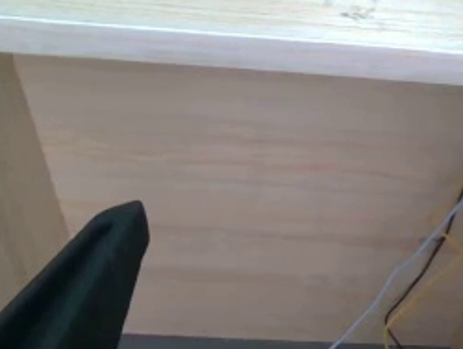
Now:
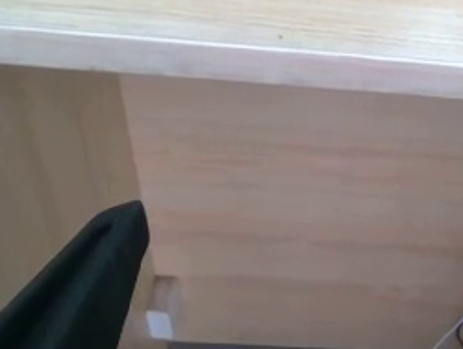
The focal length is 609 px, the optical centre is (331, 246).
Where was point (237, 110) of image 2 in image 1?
[133, 99]
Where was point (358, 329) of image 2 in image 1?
[287, 320]
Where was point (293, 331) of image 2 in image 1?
[223, 322]
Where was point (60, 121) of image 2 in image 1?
out of view
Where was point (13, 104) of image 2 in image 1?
out of view
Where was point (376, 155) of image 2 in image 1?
[277, 143]
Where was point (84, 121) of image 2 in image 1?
out of view
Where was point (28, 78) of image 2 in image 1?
out of view
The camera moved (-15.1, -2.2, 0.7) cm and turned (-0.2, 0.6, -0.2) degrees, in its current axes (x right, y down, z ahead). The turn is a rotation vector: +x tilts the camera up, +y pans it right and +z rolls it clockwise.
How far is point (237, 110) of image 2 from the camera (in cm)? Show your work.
Match in image 1: (133, 99)
Lens distortion: small
With the camera's turn undone = (133, 99) rotated by (0.2, -0.6, 0.2) degrees = (126, 96)
Disparity in x = 126 - 237 = -111 px
Pixels from centre = 126 - 331 = -205 px
Depth = (focal length · move right - pixels from centre · move ahead) / disparity = (609 · (-15.1) - (-205) · 0.7) / (-111) = (-9195.9 - (-143.5)) / (-111) = -9052.4 / (-111) = 81.6 cm
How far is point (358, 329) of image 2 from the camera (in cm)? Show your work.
Match in image 1: (287, 320)
Lens distortion: small
With the camera's turn undone = (287, 320) rotated by (0.2, -0.6, 0.2) degrees = (280, 318)
Disparity in x = 280 - 358 = -78 px
Pixels from centre = 280 - 331 = -51 px
Depth = (focal length · move right - pixels from centre · move ahead) / disparity = (609 · (-15.1) - (-51) · 0.7) / (-78) = (-9195.9 - (-35.7)) / (-78) = -9160.2 / (-78) = 117.4 cm
